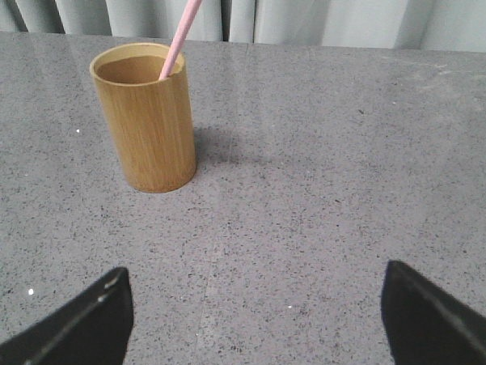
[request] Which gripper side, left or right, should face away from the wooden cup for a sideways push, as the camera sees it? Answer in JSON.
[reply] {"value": "right"}
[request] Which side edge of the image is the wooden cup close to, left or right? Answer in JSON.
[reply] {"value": "left"}
